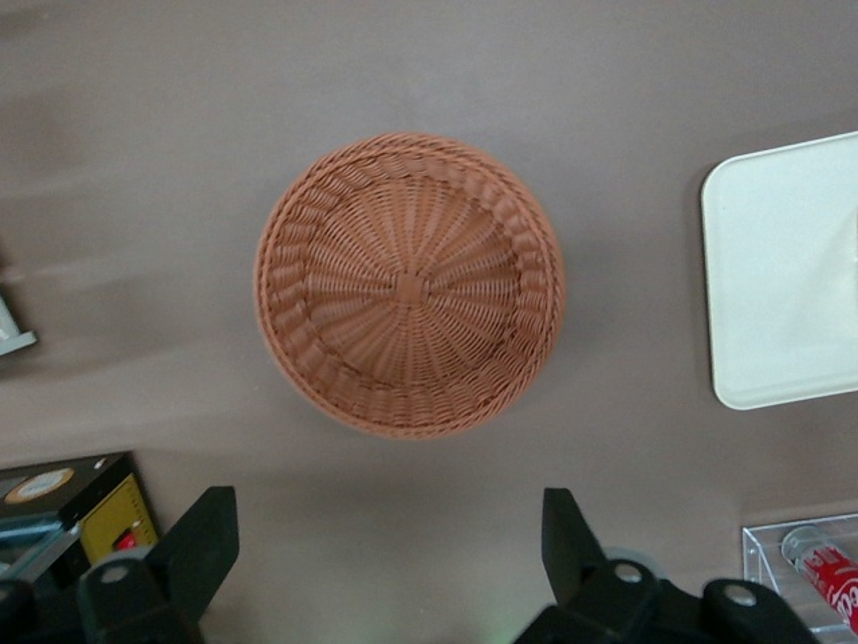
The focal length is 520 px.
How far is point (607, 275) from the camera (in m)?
0.533
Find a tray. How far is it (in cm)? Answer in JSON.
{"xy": [778, 274], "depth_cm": 52.6}
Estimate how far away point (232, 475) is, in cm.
61.5
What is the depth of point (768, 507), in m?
0.602
